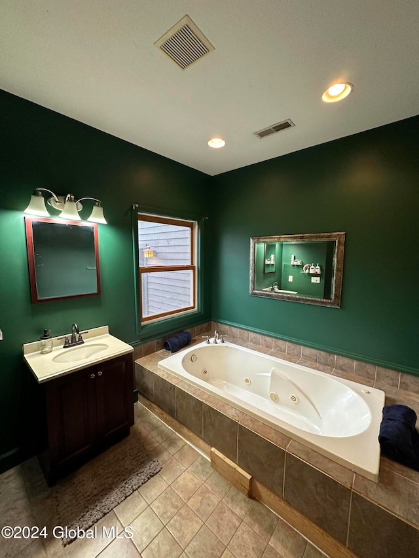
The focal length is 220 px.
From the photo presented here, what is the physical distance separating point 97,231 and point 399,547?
2.74 metres

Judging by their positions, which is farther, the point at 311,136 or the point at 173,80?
the point at 311,136

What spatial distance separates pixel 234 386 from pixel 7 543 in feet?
6.60

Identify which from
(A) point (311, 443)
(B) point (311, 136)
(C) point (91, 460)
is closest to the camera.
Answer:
(A) point (311, 443)

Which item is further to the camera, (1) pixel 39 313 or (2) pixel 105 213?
(2) pixel 105 213

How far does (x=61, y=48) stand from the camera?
1185 mm

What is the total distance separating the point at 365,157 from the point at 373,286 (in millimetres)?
1173

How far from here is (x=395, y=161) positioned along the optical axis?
1.83 metres

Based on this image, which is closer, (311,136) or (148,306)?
(311,136)

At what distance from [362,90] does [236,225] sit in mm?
1710

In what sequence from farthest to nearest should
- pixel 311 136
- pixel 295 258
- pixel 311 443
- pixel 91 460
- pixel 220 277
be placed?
pixel 220 277
pixel 295 258
pixel 311 136
pixel 91 460
pixel 311 443

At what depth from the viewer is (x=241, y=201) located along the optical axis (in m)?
2.85

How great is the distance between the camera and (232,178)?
2.92 metres

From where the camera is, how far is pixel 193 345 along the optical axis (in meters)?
2.72

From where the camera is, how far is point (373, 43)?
113 centimetres

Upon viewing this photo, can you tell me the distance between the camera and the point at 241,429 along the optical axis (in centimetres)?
152

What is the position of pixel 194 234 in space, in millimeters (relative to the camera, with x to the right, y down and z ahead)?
(-215, -623, 3049)

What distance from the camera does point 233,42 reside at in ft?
3.76

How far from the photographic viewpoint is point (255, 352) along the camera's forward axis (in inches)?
99.6

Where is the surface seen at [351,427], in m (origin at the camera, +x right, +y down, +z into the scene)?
(1.07, 1.11, 1.63)

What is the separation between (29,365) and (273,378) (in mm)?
2150

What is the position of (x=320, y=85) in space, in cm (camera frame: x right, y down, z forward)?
(72, -126, 142)

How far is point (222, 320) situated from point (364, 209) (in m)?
2.11
